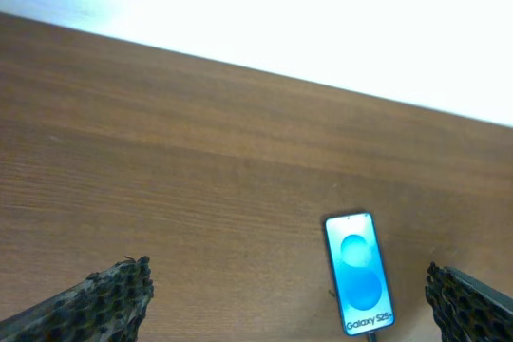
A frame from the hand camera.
- How far is the phone from me, looking through this camera?
a. 43.6 cm b. 82.6 cm
- a.
- How far left/right must the TCP travel to sit in line with the phone?
a. 8.7 cm to the right b. 8.7 cm to the left
- a.
